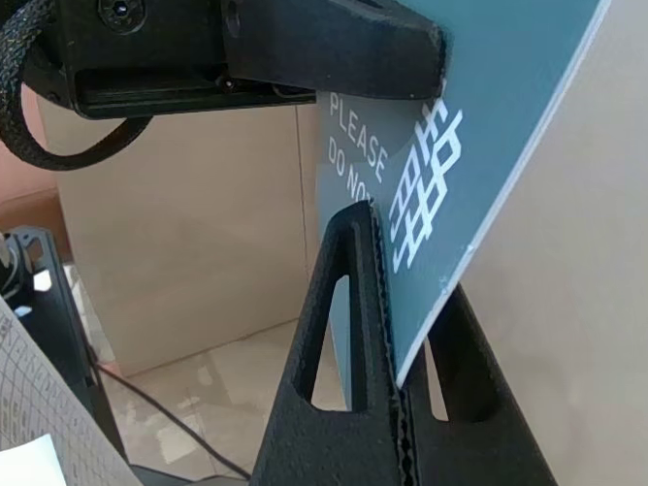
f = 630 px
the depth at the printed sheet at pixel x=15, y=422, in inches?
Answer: 10.5 in from the camera.
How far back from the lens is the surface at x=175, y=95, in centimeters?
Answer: It's 17.0 cm away.
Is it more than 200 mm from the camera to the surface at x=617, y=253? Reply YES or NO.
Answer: YES
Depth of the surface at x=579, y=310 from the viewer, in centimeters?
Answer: It's roughly 52.5 cm from the lens.
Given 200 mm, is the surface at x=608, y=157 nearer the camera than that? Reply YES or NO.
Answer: NO
